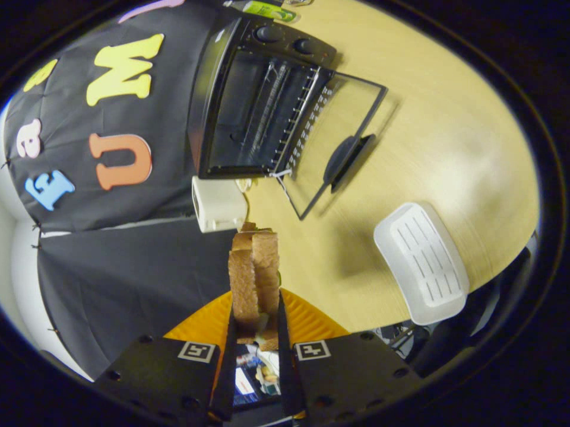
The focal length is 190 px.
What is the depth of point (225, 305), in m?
0.114
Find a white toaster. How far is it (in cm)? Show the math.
Position in the image: (217, 204)
Opposite edges: (194, 205), (246, 201)
Apparent size = sqrt((246 - 194)^2 + (205 - 201)^2) = 52 px
True size: about 15.6 cm
Depth = focal length * true size / apparent size = 190 * 15.6 / 52 = 57.0 cm
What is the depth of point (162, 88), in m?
0.448
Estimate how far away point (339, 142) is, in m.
0.245
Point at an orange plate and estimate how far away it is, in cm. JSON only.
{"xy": [313, 320], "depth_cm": 9.1}
